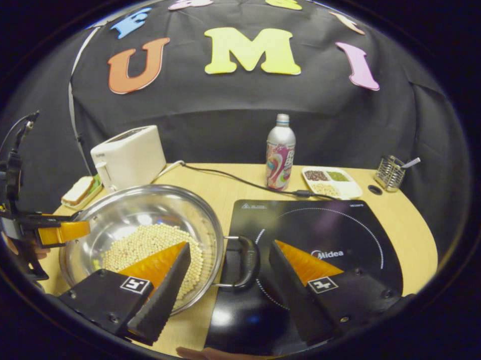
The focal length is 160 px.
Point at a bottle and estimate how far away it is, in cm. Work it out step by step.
Location: (279, 152)
Edge pixels: (266, 150), (294, 154)
Span in the image = √((294 - 266)² + (154 - 150)²) = 28 px
Real span ≈ 6.3 cm
Distance from the camera = focal length · real span / span in the image = 160 · 6.3 / 28 = 36.0 cm
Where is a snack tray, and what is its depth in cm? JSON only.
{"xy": [331, 180], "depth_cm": 38.7}
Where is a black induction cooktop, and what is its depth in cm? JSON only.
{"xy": [332, 229], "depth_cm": 20.4}
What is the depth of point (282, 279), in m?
0.097
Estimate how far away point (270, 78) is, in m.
0.453
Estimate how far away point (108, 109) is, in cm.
49.5
